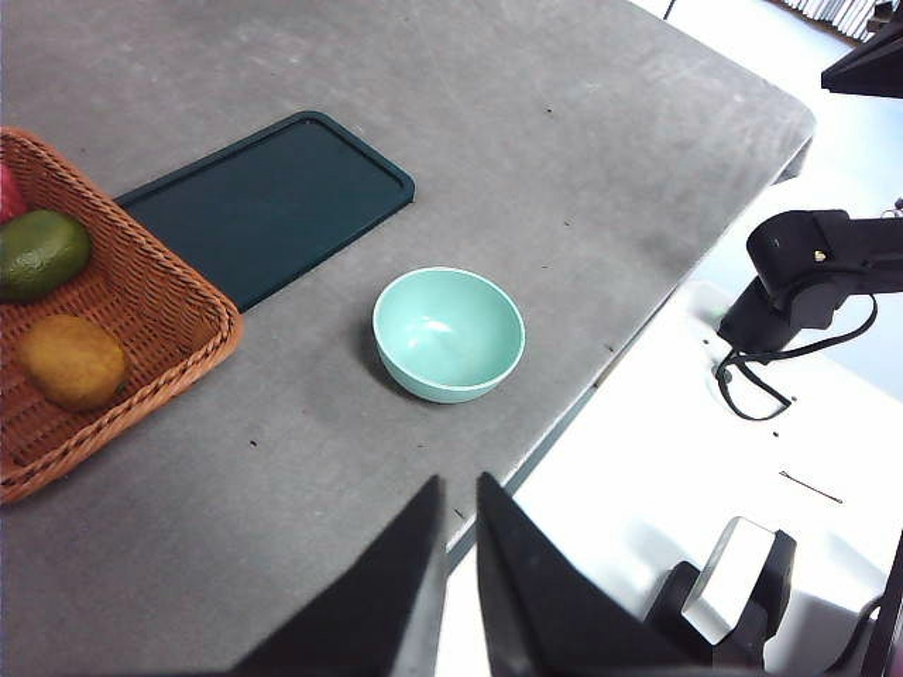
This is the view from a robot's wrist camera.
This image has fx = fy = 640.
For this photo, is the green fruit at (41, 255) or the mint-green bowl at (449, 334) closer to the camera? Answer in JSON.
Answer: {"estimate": "green fruit"}
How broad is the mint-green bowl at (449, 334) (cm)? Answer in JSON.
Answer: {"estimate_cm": 12.3}
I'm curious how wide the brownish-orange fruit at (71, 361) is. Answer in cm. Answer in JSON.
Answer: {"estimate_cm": 6.9}
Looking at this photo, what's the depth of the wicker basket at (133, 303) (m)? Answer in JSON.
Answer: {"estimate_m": 0.499}
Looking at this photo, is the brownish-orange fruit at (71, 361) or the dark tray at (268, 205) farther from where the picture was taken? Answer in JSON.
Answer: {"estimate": "dark tray"}
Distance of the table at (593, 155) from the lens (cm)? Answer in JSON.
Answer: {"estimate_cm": 76.3}
